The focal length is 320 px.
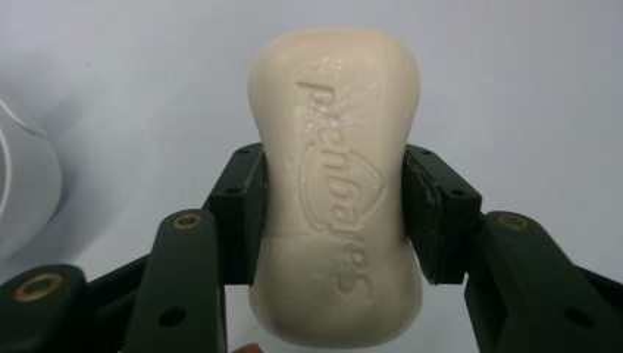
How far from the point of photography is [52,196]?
15.2cm

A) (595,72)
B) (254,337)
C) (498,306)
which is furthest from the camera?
(595,72)

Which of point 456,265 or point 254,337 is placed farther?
point 254,337

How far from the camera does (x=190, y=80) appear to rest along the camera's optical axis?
188mm

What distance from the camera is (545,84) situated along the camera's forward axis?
183 mm

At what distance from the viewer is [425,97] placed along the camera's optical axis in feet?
0.601

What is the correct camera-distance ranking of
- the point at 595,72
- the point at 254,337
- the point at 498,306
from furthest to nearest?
the point at 595,72 > the point at 254,337 > the point at 498,306

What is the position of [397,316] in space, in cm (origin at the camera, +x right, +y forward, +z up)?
(2.2, 8.0, -3.5)

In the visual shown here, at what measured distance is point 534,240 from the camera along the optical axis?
6.5 cm

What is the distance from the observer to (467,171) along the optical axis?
17.5 cm

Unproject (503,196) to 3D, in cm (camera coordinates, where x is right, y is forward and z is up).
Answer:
(10.5, 17.3, -1.1)

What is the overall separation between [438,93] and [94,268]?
0.702ft

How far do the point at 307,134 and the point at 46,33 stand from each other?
0.704ft

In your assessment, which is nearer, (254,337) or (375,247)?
(375,247)

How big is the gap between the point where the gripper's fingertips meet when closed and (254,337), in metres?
0.108

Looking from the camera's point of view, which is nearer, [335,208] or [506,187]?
[335,208]

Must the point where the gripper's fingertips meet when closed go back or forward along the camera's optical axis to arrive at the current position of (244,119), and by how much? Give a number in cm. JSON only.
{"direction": "forward", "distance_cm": 7.6}

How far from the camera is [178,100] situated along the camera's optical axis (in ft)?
0.610

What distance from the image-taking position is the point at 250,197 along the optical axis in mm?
77

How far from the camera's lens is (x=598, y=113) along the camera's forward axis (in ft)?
0.589

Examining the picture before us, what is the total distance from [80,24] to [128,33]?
0.032 metres

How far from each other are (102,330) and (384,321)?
61 millimetres

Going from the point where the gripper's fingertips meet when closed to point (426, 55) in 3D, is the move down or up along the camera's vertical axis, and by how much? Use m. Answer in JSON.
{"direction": "up", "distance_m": 0.067}

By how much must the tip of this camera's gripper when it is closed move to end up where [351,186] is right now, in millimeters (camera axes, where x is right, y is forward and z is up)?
(5, -29, -7)

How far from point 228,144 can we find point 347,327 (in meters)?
0.129

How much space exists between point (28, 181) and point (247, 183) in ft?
0.396

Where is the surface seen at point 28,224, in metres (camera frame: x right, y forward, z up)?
(-0.128, 0.143, -0.021)
